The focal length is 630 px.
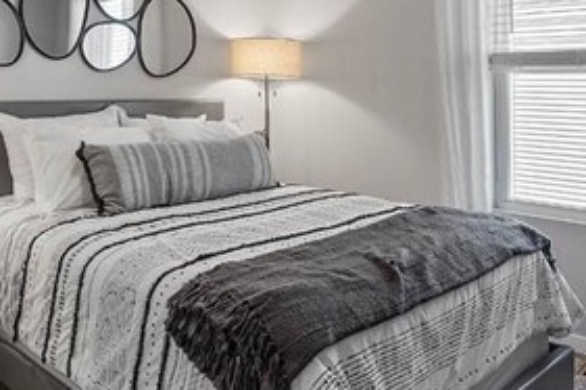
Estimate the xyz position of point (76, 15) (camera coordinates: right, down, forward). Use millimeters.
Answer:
(-1171, -967, 3276)

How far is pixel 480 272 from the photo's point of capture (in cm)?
210

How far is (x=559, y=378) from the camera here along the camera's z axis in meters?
2.52

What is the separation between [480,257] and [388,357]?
60 centimetres

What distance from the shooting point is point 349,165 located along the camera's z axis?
409 centimetres

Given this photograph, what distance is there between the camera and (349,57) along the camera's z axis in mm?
3943

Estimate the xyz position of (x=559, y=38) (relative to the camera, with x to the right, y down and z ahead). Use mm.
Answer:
(1323, -784, 3124)

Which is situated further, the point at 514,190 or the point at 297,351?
the point at 514,190

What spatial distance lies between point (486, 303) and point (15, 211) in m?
1.88

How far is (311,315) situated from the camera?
1.59 metres

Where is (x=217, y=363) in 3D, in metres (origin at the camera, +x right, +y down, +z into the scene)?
(-0.18, 0.40, 1.59)

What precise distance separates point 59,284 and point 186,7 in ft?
7.16

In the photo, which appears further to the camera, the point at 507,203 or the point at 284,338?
the point at 507,203

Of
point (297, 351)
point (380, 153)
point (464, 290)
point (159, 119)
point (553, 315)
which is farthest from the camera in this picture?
point (380, 153)

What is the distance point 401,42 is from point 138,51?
154 cm

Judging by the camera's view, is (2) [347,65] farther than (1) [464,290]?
Yes

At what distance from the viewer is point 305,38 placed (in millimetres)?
4141

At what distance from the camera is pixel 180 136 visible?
3161mm

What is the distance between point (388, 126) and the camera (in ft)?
12.6

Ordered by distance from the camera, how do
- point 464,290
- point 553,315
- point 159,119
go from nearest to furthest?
point 464,290, point 553,315, point 159,119

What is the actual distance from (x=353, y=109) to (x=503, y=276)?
198 cm

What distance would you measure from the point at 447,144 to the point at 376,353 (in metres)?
1.99

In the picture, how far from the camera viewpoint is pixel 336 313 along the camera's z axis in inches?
64.1
